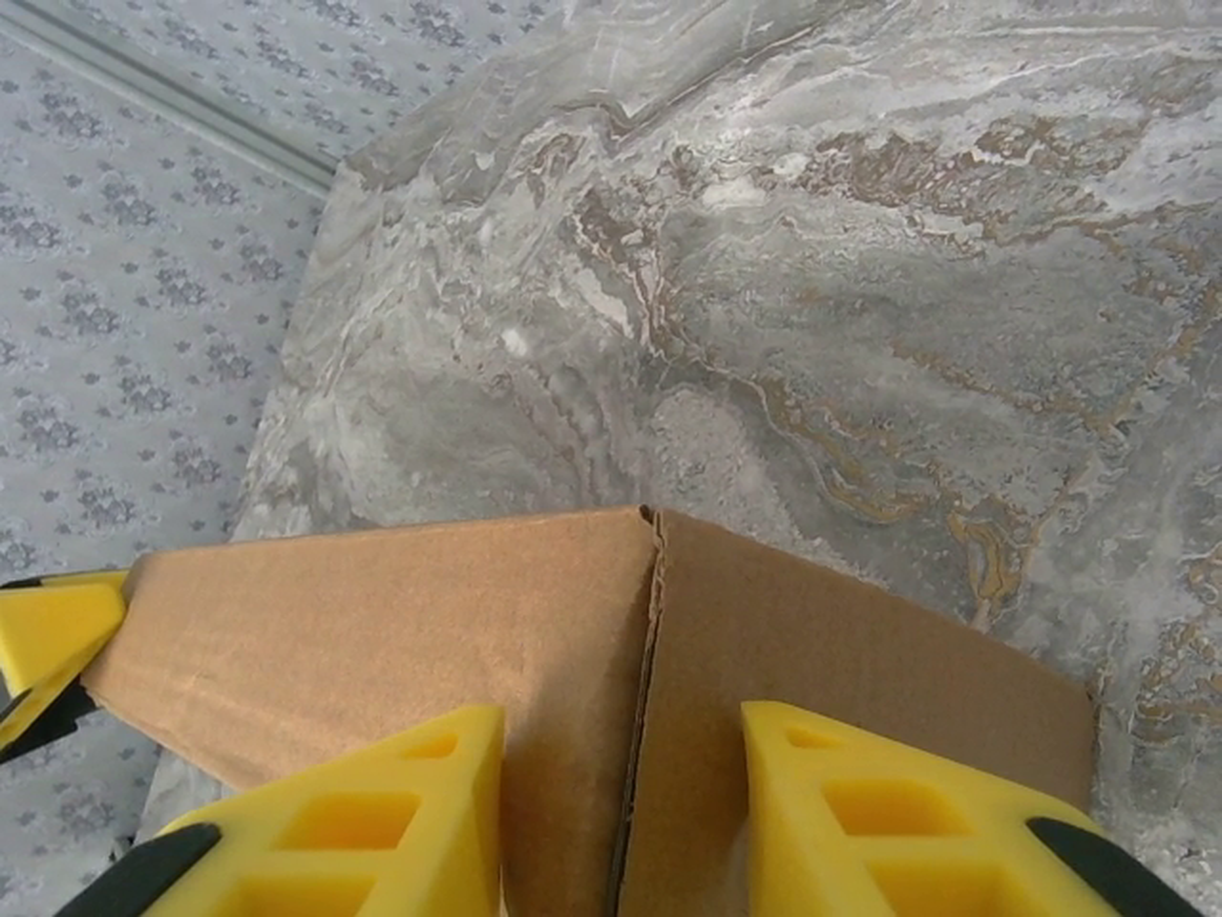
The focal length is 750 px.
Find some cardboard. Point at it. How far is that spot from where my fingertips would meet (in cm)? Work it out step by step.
Where the fingertips would meet: pixel (622, 741), depth ≈ 9.3 cm
Cardboard: pixel (621, 629), depth ≈ 8.8 cm
Forward = object depth - fingertip depth = 8.8 - 9.3 = -0.5 cm
Right of the fingertips ≈ 0.0 cm
Down from the fingertips ≈ -1.5 cm
Straight-line distance = sqrt(forward^2 + right^2 + down^2) = sqrt((-0.5)^2 + 0.0^2 + (-1.5)^2) = 1.6 cm
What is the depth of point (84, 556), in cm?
70.9
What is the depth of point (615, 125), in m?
0.421
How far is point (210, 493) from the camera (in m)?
0.783
